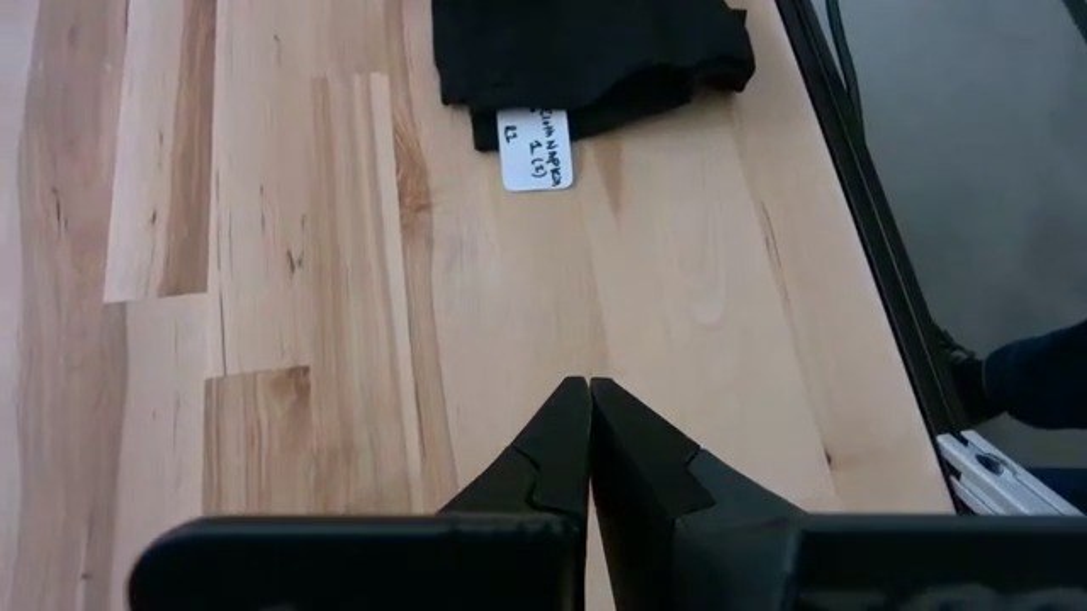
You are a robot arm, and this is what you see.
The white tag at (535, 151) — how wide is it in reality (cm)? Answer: 3.7 centimetres
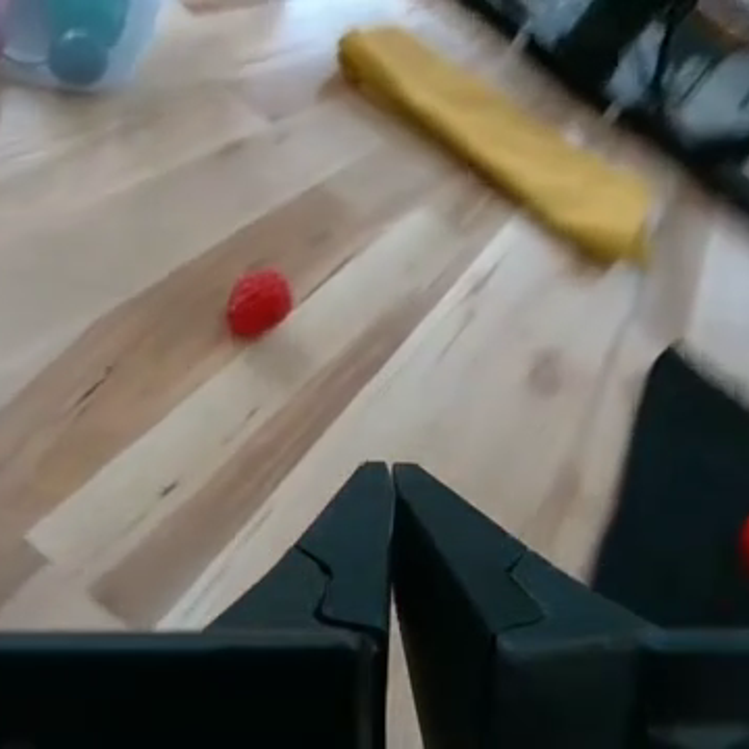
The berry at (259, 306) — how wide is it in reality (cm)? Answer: 3.0 centimetres
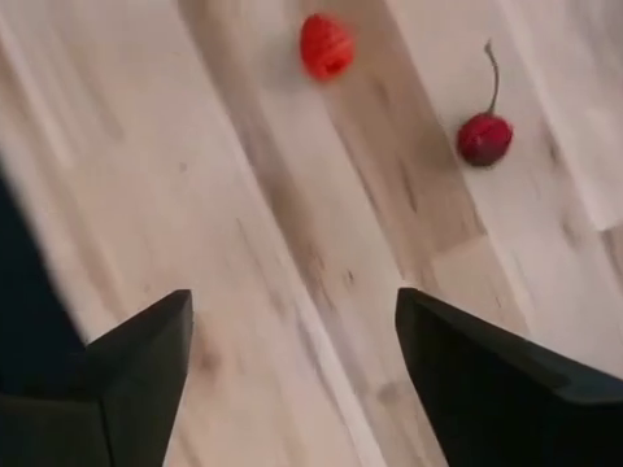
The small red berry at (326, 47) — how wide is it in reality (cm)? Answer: 2.6 centimetres
